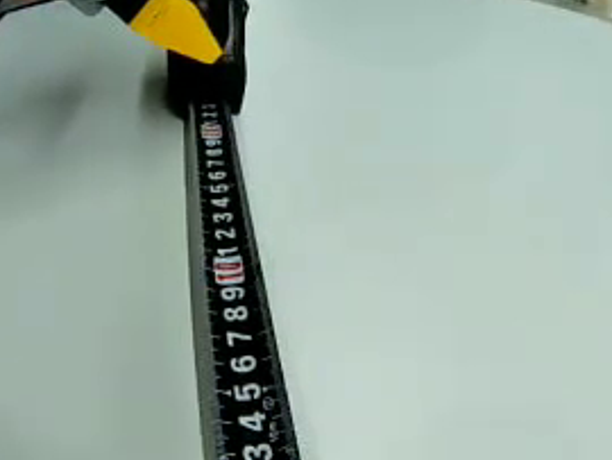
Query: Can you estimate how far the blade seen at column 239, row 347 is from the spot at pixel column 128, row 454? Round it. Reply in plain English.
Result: The spot at pixel column 128, row 454 and the blade seen at column 239, row 347 are 2 inches apart.
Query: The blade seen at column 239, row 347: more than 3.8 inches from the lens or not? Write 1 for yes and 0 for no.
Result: 1
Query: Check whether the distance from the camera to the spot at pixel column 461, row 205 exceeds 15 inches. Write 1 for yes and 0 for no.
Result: 0
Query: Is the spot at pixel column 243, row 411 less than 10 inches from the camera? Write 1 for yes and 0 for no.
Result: 1
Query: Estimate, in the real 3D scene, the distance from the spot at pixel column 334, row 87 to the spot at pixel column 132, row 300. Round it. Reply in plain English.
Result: The estimated distance from the spot at pixel column 132, row 300 to the spot at pixel column 334, row 87 is 8 inches.
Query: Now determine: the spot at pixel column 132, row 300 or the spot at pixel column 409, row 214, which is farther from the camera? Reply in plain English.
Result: From the camera's viewpoint, the farther of the spot at pixel column 132, row 300 and the spot at pixel column 409, row 214 is the spot at pixel column 409, row 214.
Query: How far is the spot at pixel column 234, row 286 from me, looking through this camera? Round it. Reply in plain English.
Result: The picture puts the spot at pixel column 234, row 286 at a depth of 7 inches.
